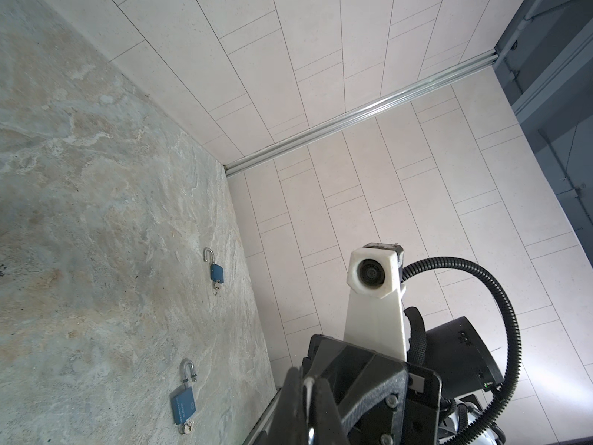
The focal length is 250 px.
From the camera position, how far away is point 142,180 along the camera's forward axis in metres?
0.460

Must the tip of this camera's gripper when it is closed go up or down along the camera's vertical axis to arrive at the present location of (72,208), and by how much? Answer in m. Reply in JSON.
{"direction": "up", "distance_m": 0.072}

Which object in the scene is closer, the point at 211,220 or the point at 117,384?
the point at 117,384

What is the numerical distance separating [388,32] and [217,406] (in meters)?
0.865

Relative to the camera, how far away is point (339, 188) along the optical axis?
2.834 ft

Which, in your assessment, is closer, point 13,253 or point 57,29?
point 13,253

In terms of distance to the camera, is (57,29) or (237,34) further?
(237,34)

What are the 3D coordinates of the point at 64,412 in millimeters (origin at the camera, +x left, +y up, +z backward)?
(228, -174, -233)

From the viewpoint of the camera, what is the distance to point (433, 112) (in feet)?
2.754

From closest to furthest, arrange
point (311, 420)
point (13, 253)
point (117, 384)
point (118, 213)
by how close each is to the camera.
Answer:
point (311, 420) < point (13, 253) < point (117, 384) < point (118, 213)

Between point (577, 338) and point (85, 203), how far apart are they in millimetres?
1120

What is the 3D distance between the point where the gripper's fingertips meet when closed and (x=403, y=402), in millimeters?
116

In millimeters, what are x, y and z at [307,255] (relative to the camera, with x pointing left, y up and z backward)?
(-34, -109, -843)

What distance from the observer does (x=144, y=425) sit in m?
0.303

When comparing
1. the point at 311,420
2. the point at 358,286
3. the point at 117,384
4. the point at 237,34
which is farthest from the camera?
the point at 237,34

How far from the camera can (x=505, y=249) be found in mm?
720

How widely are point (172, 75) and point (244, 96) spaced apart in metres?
0.179

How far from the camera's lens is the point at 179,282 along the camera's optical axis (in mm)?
461

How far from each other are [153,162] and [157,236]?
15.7cm

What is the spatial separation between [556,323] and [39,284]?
107.0 centimetres

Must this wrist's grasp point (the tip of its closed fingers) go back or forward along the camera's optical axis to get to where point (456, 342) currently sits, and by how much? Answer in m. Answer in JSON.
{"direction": "forward", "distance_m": 0.130}

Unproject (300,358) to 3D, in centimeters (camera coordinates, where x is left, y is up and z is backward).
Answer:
(-1.3, -41.2, -78.0)

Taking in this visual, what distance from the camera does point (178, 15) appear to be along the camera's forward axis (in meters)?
0.486

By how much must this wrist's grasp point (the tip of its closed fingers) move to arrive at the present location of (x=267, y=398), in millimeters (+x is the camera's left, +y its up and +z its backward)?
(77, -380, -541)

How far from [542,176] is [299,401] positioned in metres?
0.991

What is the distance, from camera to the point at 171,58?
0.548 m

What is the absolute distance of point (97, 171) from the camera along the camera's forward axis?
37.4 centimetres
